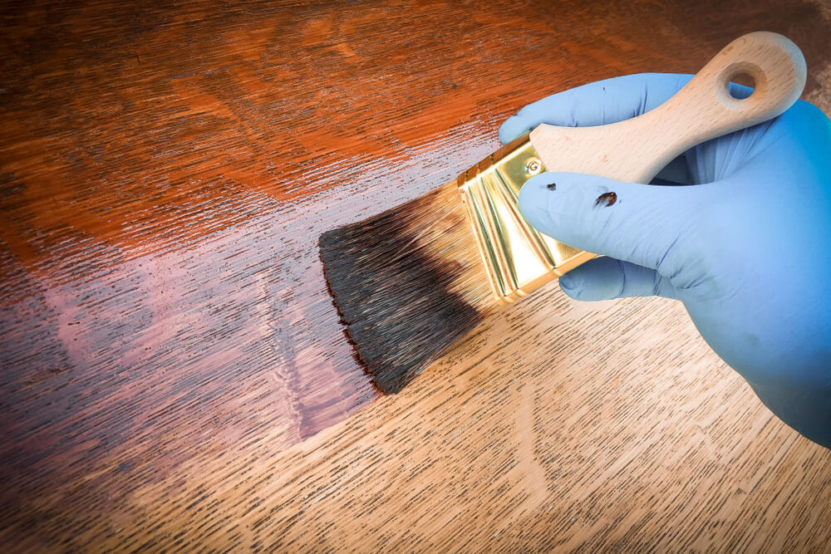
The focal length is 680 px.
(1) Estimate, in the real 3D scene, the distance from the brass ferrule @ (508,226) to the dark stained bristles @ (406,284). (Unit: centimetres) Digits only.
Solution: 4.4
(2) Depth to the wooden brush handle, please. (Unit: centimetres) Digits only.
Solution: 22.7
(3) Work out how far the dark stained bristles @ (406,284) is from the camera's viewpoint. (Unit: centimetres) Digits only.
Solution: 25.4
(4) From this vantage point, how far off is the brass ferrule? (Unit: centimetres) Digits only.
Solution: 25.4
